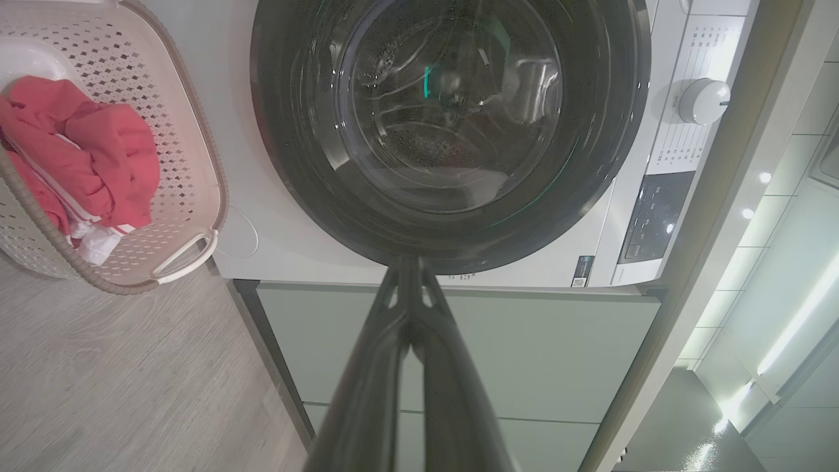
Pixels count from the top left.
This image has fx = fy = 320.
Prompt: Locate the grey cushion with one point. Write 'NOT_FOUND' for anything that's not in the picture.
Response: NOT_FOUND

Prompt: Give the pixel coordinates of a white dial. Write 'NOT_FOUND' for anything that's not in the picture.
Response: (701, 101)

Prompt: Give a pixel on the clothes, and its distance along the optical axis in m. Write 'NOT_FOUND' for anything that's not in the picture.
Response: (86, 158), 0.325 m

Prompt: Give a pixel on a door, and its distance along the optical axis in m. Write 'NOT_FOUND' for anything that's not in the picture.
Response: (453, 125), 0.480 m

